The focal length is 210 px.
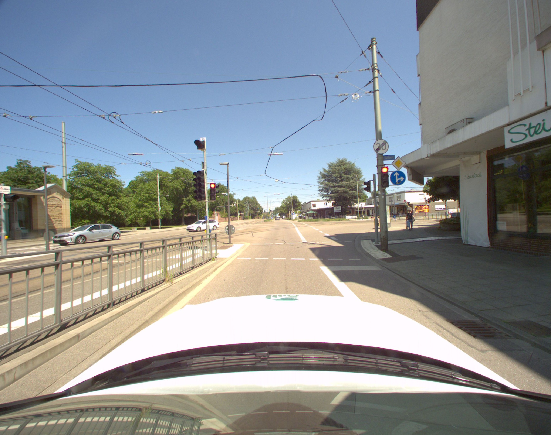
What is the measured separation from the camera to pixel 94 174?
86.7 feet

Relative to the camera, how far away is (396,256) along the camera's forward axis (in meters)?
7.25

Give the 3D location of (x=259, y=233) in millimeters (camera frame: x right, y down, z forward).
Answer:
(-1909, 1598, 19558)

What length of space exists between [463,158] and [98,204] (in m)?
32.8

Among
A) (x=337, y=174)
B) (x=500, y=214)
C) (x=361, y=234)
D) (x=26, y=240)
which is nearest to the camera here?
(x=500, y=214)

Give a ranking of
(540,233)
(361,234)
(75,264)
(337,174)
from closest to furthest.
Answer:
(75,264), (540,233), (361,234), (337,174)

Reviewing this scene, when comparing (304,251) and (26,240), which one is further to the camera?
(26,240)

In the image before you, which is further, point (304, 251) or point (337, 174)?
point (337, 174)

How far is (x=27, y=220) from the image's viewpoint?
18.7m

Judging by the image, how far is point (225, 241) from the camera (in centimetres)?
1376

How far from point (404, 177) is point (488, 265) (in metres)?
3.98

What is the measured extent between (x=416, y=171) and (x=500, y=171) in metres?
3.21

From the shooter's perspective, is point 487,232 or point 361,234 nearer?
point 487,232

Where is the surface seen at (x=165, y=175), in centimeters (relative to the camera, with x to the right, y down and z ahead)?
(-2773, -972, 5006)

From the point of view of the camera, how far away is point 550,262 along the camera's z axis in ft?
16.3

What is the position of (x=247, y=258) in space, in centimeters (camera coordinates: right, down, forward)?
(-119, 156, 772)

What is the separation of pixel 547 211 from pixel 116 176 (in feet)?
127

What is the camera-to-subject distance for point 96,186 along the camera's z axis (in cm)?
2534

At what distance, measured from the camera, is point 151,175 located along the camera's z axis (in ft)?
157

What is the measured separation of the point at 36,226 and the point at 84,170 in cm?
959

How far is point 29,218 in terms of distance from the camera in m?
21.0

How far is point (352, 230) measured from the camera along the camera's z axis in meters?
18.9

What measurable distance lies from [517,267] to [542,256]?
1.53m
